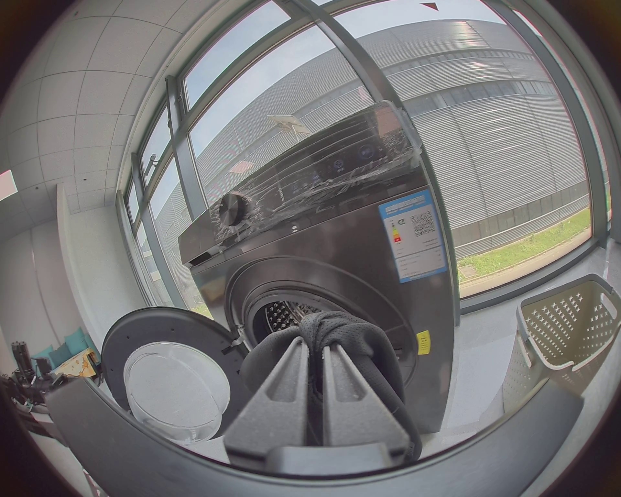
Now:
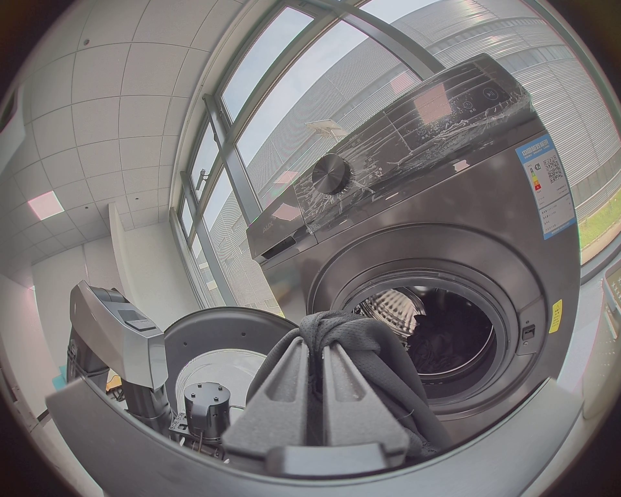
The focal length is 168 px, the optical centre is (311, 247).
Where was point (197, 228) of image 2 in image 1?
[143, 215]
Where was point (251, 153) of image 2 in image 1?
[204, 143]
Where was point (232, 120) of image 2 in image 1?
[189, 108]
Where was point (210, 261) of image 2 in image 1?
[154, 250]
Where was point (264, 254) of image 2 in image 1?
[191, 262]
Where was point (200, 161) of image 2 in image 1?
[152, 145]
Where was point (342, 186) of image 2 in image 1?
[238, 221]
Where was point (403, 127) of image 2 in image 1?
[282, 180]
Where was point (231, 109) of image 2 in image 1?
[190, 95]
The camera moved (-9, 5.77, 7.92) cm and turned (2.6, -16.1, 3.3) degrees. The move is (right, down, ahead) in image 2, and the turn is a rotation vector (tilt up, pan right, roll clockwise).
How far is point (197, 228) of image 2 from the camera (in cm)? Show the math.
In image 1: (143, 215)
Lens distortion: too large to triangulate
Depth by eye: about 231.8 cm
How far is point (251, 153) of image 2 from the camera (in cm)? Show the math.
In image 1: (204, 143)
Lens distortion: too large to triangulate
Depth by eye: about 136.6 cm
